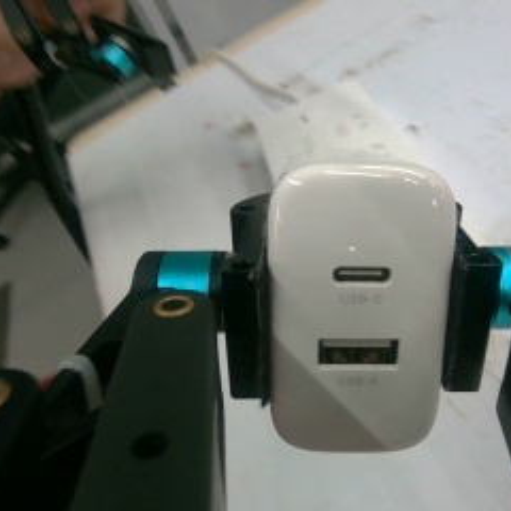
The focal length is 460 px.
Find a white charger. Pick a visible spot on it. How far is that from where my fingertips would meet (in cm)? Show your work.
Where the fingertips would meet: at (340, 282), depth ≈ 11.2 cm
White charger: at (363, 218), depth ≈ 8.5 cm
Ahead = object depth - fingertip depth = 8.5 - 11.2 = -2.7 cm
Right of the fingertips ≈ 0.2 cm
Down from the fingertips ≈ -1.3 cm
Distance = sqrt(ahead^2 + right^2 + down^2) = sqrt((-2.7)^2 + 0.2^2 + (-1.3)^2) = 3.0 cm
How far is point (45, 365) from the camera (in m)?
1.469
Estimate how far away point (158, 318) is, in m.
0.073
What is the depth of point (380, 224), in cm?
8.5
